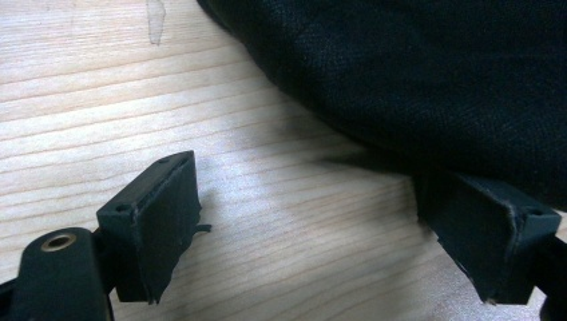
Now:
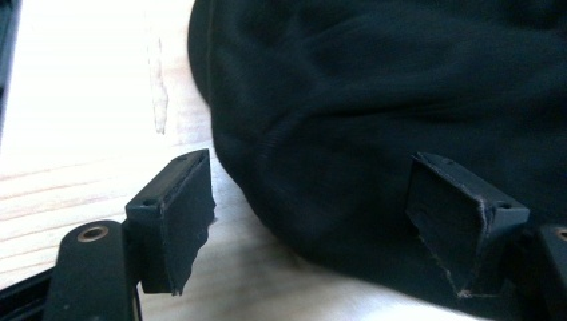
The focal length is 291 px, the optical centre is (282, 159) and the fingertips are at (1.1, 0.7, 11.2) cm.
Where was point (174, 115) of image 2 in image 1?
[171, 27]
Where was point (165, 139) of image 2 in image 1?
[159, 50]
